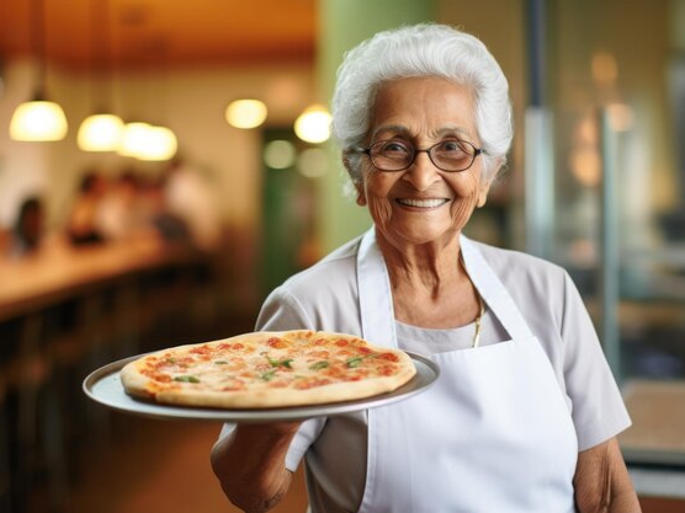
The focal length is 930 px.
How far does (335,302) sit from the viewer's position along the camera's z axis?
1.61 metres

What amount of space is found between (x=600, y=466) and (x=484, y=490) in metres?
0.25

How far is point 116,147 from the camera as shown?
304 inches

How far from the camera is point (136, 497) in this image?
474 cm

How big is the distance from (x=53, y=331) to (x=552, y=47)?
11.0ft

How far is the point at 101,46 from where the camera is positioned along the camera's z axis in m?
9.84

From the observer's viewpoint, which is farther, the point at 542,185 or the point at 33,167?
the point at 33,167

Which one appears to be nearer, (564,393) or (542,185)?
(564,393)

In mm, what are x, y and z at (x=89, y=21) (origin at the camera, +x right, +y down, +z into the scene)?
(-2278, -2118, 8447)

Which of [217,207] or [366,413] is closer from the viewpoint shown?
[366,413]

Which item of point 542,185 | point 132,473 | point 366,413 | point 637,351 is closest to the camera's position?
point 366,413

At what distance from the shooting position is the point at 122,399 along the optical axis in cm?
122

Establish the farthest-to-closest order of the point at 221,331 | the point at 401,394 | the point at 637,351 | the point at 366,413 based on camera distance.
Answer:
1. the point at 221,331
2. the point at 637,351
3. the point at 366,413
4. the point at 401,394

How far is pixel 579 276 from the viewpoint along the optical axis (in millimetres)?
3977

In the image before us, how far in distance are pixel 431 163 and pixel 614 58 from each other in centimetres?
282

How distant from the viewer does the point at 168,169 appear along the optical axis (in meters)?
10.6

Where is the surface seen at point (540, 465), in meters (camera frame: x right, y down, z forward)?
(0.33, 0.35, 1.55)

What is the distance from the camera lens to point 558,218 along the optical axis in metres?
3.97

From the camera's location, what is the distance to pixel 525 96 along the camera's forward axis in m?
3.19

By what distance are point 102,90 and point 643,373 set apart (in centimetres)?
940

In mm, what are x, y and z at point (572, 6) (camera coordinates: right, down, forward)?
(900, -980, 3643)

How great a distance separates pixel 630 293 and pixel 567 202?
56 cm

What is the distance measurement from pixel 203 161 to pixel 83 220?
4.23 metres
